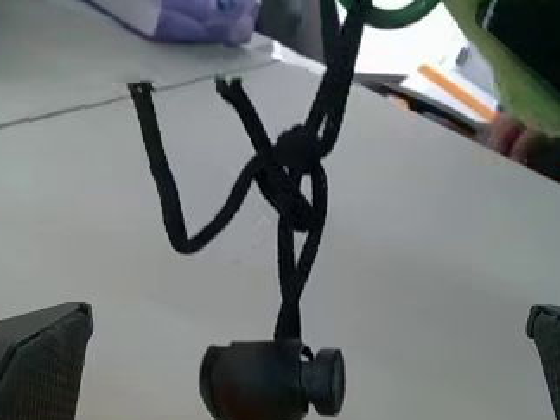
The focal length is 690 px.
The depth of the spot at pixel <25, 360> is 7 cm.
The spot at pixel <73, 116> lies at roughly 32 cm from the camera.
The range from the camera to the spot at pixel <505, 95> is 13 cm.
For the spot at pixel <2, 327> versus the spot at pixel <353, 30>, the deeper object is the spot at pixel <353, 30>.
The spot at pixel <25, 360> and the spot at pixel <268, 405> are 4 cm apart.
